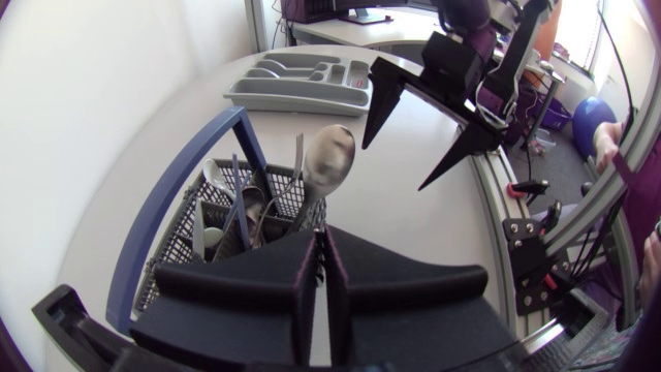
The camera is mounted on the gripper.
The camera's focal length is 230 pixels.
Tell me if the grey organizer tray located at <300, 84> is beyond 100 centimetres from the camera.
No
Say how far the spot at <181, 25> is from the grey organizer tray located at <300, 84>. A rough figure will do. Say it as you would aloud.
Fifty-eight centimetres
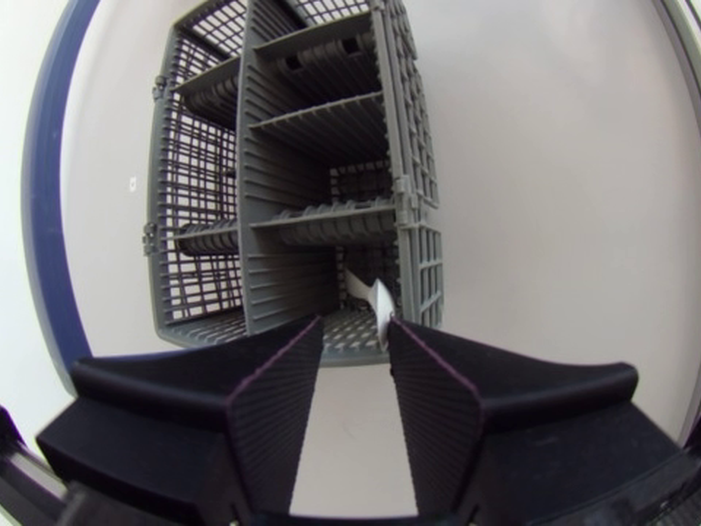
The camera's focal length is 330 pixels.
Tell me if the spot at <529, 224> is beyond 50 centimetres from the camera.
No
Say how far the spot at <373, 446> is from the basket located at <406, 174>. A rough figure will do. Say it as you would aloud.
Twenty-three centimetres
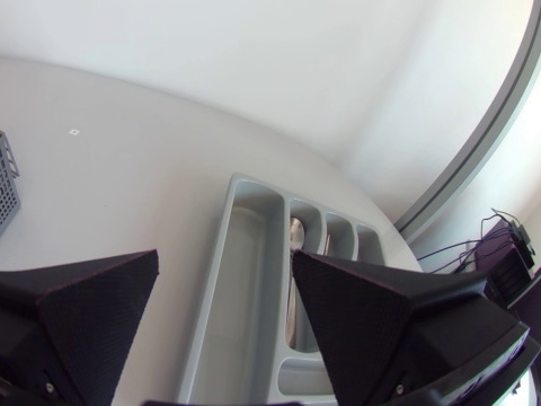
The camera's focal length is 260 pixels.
Tell me if the spot at <382, 12> is beyond 18 centimetres from the camera.
Yes
Say how far the spot at <382, 12> is from the pale utensil located at <298, 235>. A rough figure will do. Say it as you would aloud.
Fifty-five centimetres
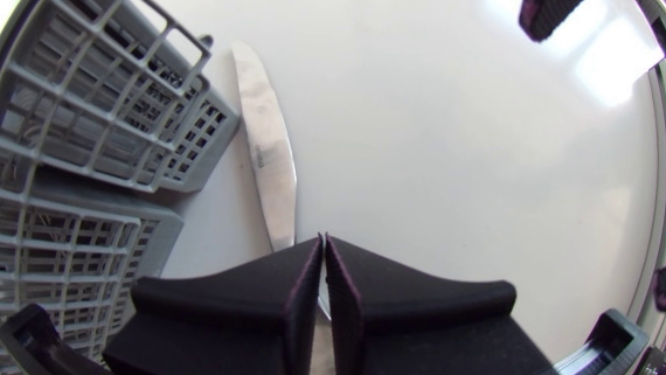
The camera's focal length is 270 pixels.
Tell me if the spot at <331, 14> is beyond 6 centimetres from the camera.
Yes
Say how far the spot at <388, 169> is from the knife located at <262, 134>. A rough figure will do. Say it as you would aloud.
Six centimetres
